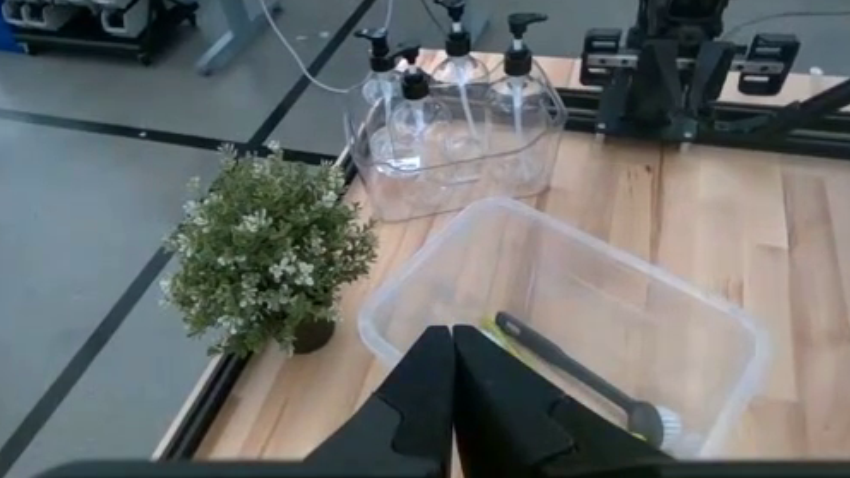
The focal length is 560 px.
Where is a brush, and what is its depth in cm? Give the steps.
Location: (652, 418)
Edges: (505, 335), (679, 438)
Size in the image = √((679 - 505)² + (438 - 335)²) = 202 px
Physical size ≈ 18.3 cm
Distance = focal length · physical size / size in the image = 560 · 18.3 / 202 = 50.7 cm
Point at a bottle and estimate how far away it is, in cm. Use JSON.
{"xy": [461, 76], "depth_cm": 65.2}
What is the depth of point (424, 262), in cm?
46.4
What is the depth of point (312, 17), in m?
3.003
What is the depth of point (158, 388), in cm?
158.6
